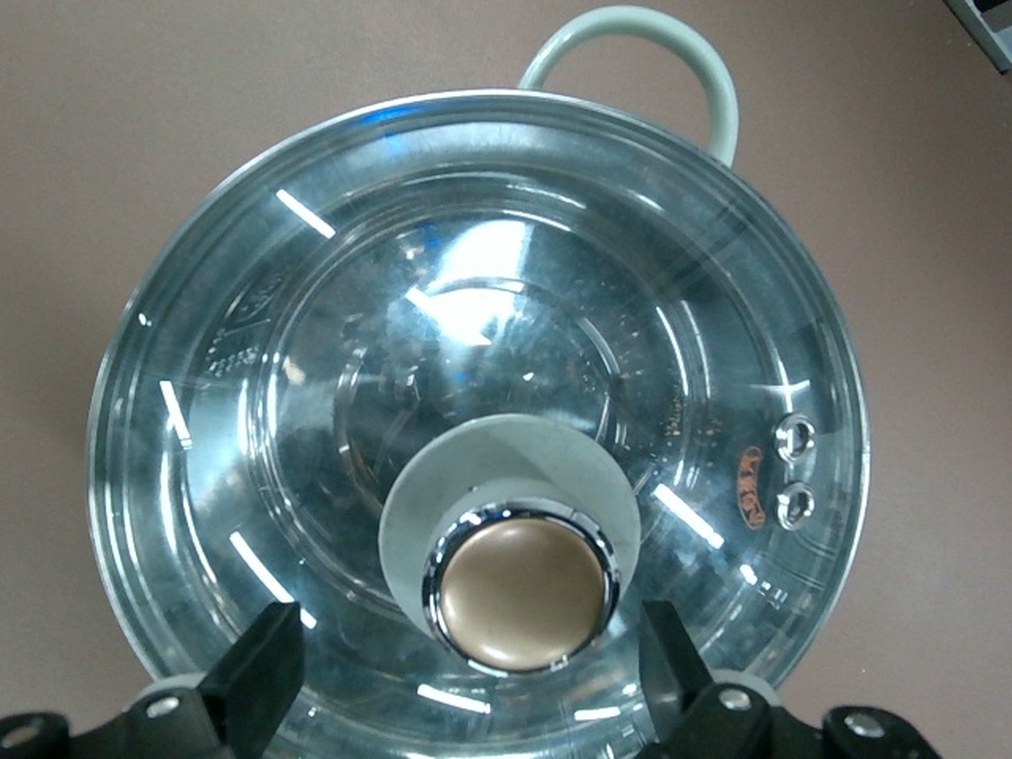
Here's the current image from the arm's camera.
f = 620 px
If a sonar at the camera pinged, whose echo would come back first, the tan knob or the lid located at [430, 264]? The tan knob.
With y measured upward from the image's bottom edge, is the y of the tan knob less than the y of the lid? Yes.
